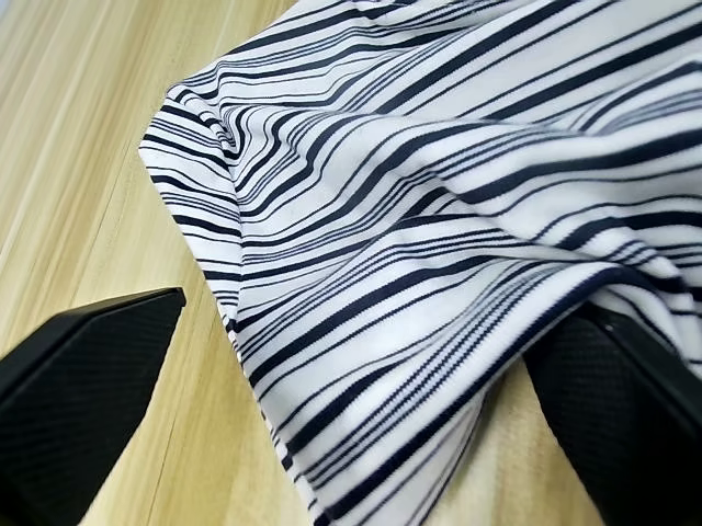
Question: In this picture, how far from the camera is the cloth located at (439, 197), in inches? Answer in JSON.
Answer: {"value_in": 3.5}

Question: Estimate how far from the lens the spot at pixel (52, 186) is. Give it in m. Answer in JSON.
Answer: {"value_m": 0.250}

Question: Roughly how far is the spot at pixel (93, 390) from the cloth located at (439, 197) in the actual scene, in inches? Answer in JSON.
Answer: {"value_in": 3.4}

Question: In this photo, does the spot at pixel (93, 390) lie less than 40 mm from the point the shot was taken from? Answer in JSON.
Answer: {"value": false}

